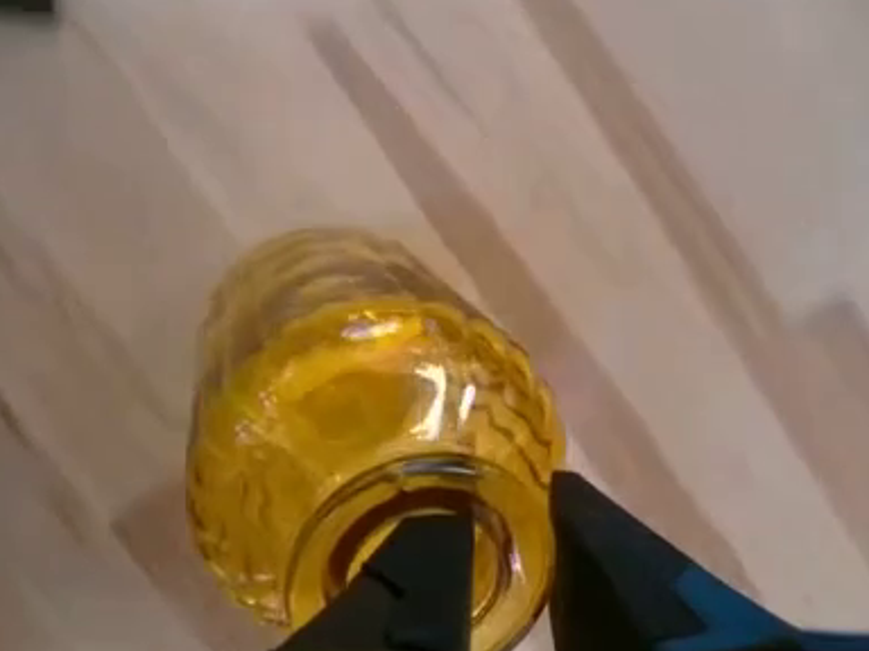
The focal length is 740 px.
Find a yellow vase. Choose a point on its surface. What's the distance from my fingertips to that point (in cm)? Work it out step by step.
Where the fingertips would meet: pixel (508, 507), depth ≈ 10.9 cm
Yellow vase: pixel (379, 417), depth ≈ 9.7 cm
Ahead = object depth - fingertip depth = 9.7 - 10.9 = -1.2 cm
Right of the fingertips ≈ -1.8 cm
Down from the fingertips ≈ -1.4 cm
Total distance = sqrt(ahead^2 + right^2 + down^2) = sqrt((-1.2)^2 + (-1.8)^2 + (-1.4)^2) = 2.6 cm
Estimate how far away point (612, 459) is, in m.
0.183
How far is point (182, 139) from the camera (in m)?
0.177
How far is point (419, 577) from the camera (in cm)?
7.3
